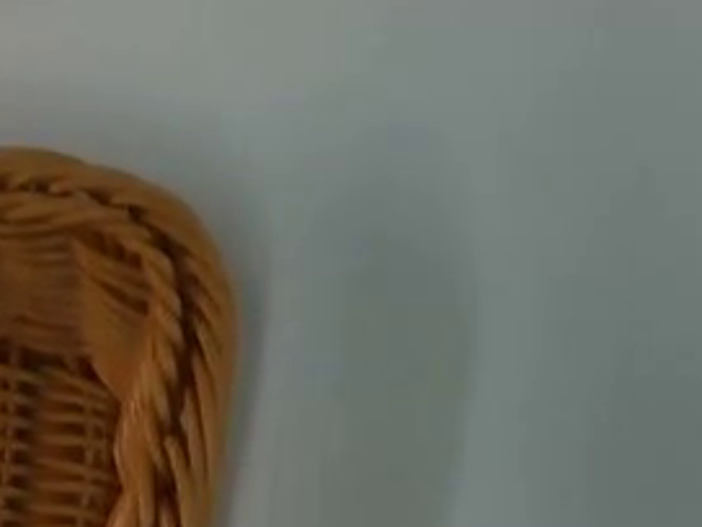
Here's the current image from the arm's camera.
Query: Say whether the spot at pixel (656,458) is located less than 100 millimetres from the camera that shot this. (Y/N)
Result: N
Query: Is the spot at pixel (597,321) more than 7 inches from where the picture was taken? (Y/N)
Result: Y
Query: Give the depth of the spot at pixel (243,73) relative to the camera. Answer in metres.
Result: The z-distance from the camera to the spot at pixel (243,73) is 0.409 metres.
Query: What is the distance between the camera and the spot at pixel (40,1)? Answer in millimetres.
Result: Along the camera's viewing axis, the spot at pixel (40,1) is 420 millimetres out.
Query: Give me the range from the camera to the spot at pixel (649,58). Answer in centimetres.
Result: The spot at pixel (649,58) lies at roughly 40.3 centimetres from the camera.
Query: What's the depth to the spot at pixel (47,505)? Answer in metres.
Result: The spot at pixel (47,505) is at a depth of 0.360 metres.
